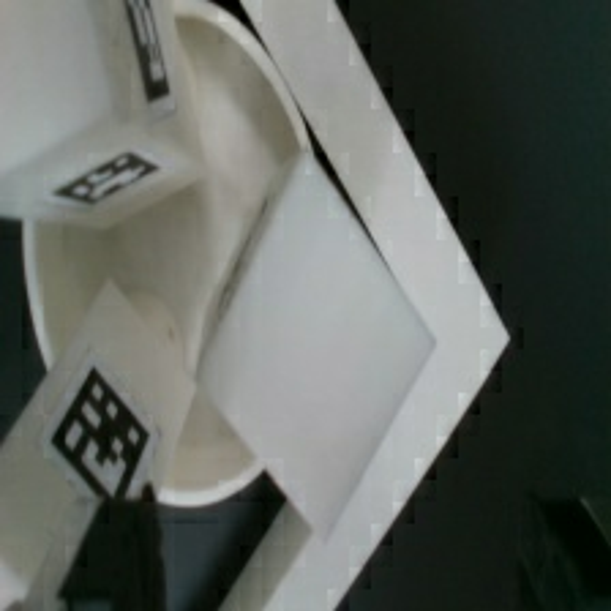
please estimate depth for the rail near x=396, y=219
(A) 15 cm
(B) 7 cm
A
8 cm — is the round seat near x=246, y=165 closer than that to the camera?
(A) No
(B) Yes
A
Is it the case that pixel x=295, y=241 is closer to the camera than pixel x=448, y=552?
(A) Yes
(B) No
A
Estimate how far the round seat near x=246, y=165 lies from the rail near x=396, y=219 in the physical scene.
(A) 10 cm
(B) 6 cm
B
Tell me the distance from the viewpoint to pixel x=336, y=295.
(A) 8 cm
(B) 13 cm
A
